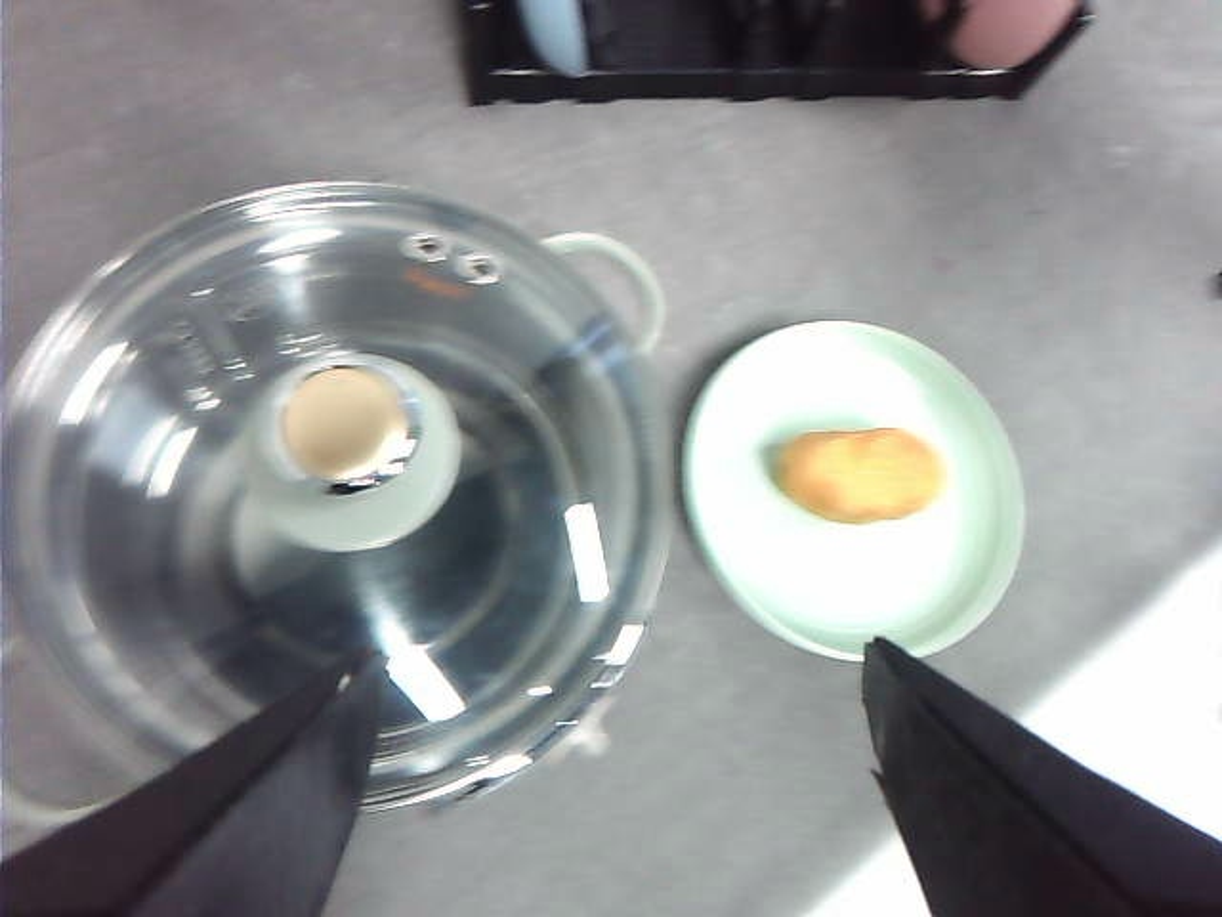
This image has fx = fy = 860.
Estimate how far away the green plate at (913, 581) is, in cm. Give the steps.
Actual size ~ 20.6 cm
Opposite edges: (685, 503), (1018, 476)
Apparent size = sqrt((1018 - 685)**2 + (503 - 476)**2) = 334 px
Distance from the camera = focal length * actual size / apparent size = 860 * 20.6 / 334 = 53.0 cm
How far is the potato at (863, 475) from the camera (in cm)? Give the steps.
Actual size ~ 9.0 cm
Opposite edges: (778, 481), (944, 471)
Apparent size = sqrt((944 - 778)**2 + (481 - 471)**2) = 166 px
Distance from the camera = focal length * actual size / apparent size = 860 * 9.0 / 166 = 46.6 cm
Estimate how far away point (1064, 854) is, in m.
0.077
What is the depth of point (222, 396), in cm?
39.6
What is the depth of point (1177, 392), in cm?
60.1
